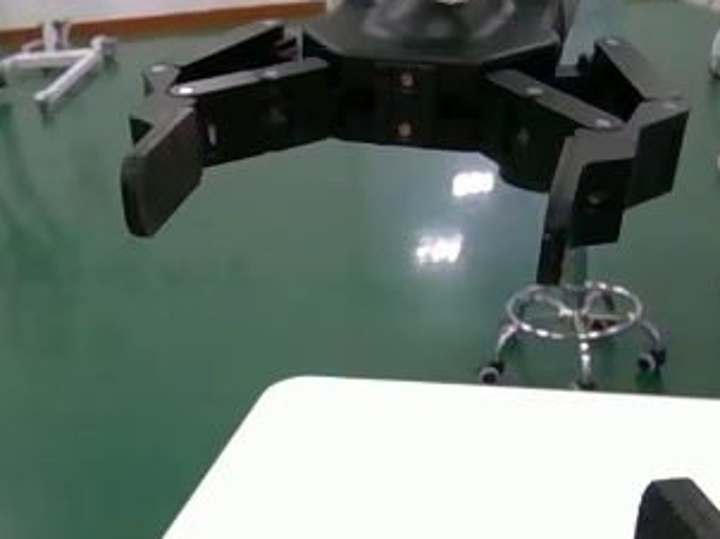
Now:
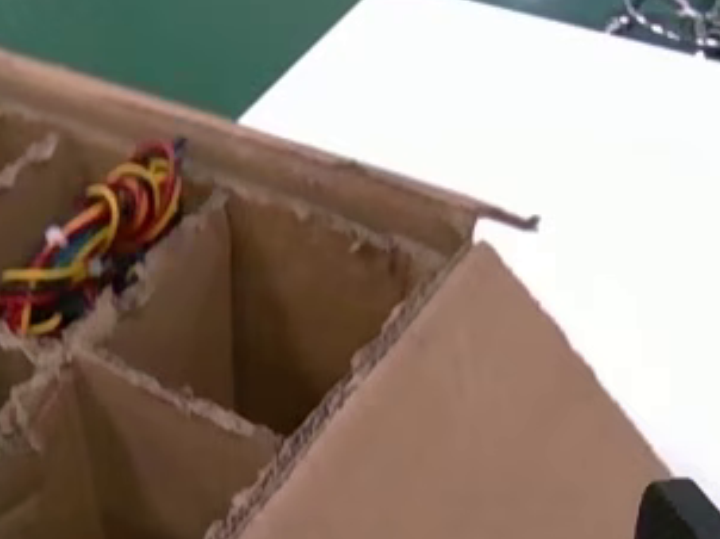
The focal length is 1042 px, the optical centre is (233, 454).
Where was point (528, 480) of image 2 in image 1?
out of view
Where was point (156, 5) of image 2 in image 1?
[105, 390]
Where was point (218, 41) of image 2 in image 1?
[164, 411]
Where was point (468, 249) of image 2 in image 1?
out of view
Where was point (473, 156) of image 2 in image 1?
[370, 520]
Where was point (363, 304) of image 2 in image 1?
out of view
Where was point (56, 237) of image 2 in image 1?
out of view
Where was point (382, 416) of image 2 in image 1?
out of view
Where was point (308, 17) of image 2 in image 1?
[241, 374]
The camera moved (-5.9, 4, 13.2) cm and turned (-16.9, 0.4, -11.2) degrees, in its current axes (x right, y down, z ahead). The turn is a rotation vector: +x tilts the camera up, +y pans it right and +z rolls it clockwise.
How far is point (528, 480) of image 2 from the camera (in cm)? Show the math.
Match in image 1: out of view, so can't triangulate
Estimated depth: about 31.4 cm
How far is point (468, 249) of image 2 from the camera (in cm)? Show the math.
Match in image 1: out of view, so can't triangulate
Estimated depth: about 33.2 cm
